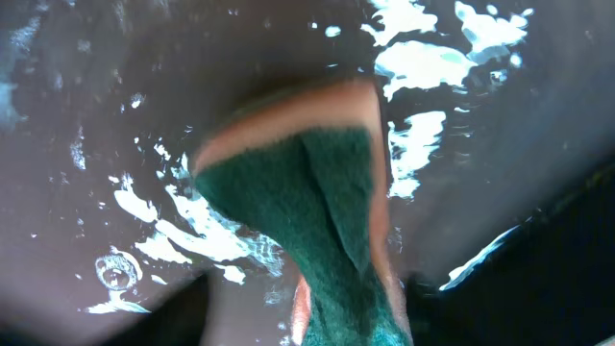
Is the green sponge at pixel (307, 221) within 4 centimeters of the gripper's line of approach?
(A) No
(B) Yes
(B)
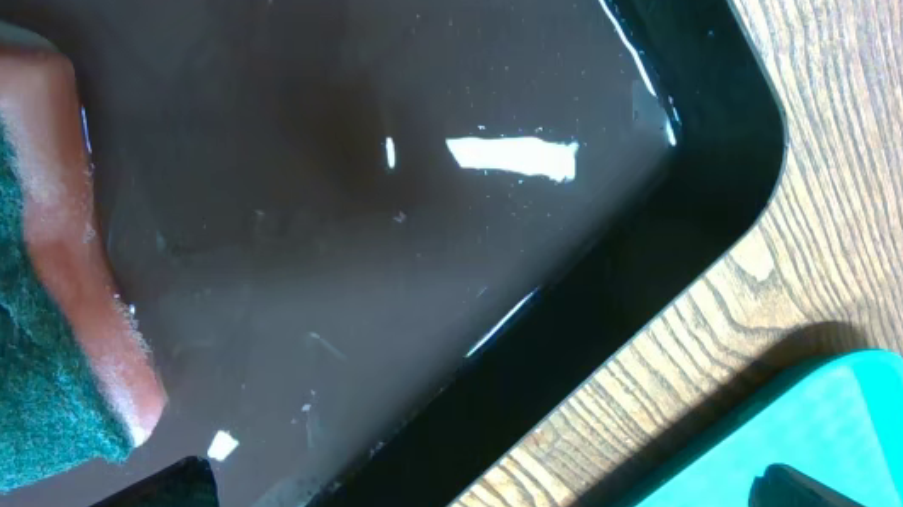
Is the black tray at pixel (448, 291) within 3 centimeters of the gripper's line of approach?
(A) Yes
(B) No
(A)
